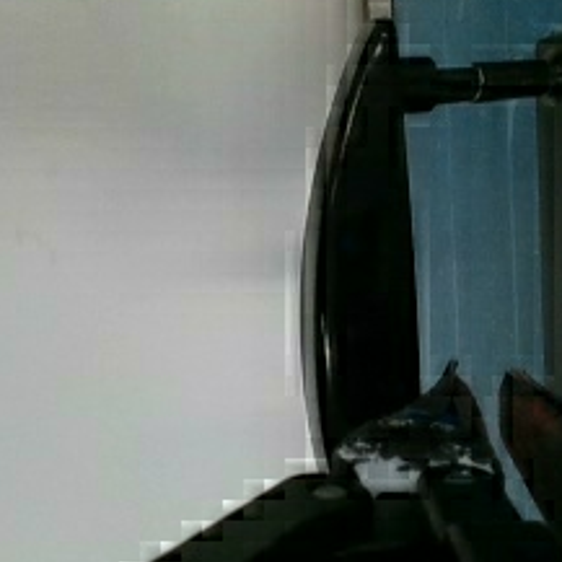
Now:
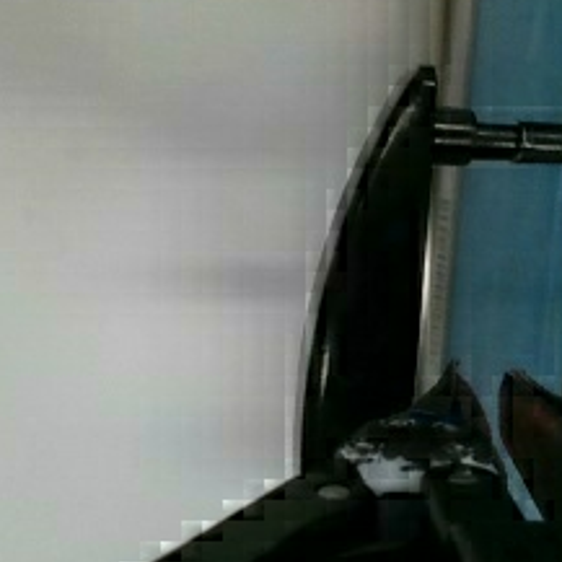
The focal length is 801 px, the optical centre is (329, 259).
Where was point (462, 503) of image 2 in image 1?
on the gripper
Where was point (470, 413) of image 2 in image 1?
on the gripper
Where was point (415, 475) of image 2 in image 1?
on the gripper
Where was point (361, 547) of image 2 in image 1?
on the gripper
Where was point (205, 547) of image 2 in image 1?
on the gripper
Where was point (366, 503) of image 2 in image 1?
on the gripper
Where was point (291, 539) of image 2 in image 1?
on the gripper
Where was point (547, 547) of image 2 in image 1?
on the gripper
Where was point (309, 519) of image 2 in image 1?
on the gripper
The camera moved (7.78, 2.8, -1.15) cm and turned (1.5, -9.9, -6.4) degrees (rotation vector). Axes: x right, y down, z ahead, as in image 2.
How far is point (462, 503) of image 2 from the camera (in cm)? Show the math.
Same point in image 1: it moves with the camera, so can't triangulate
Estimated depth: about 10.3 cm
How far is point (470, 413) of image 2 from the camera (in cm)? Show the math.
Same point in image 1: it moves with the camera, so can't triangulate
Estimated depth: about 14.5 cm
